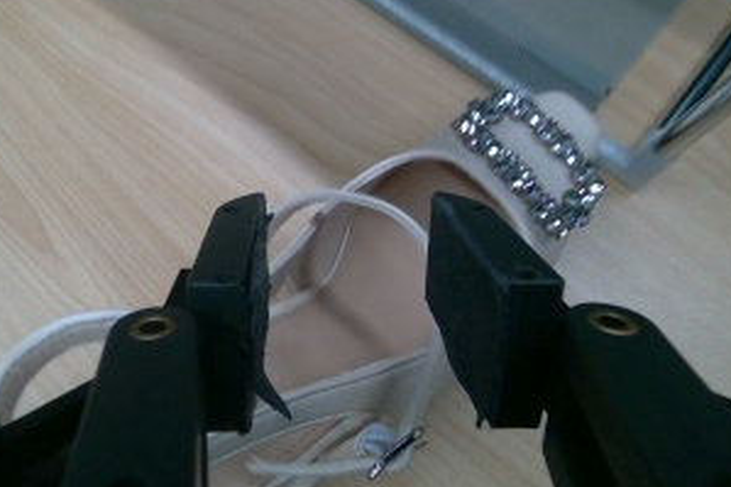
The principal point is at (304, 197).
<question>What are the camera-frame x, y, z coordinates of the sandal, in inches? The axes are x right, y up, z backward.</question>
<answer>(2.9, 0.6, -7.5)</answer>
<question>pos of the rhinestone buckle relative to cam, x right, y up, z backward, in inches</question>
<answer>(3.5, -0.2, -7.3)</answer>
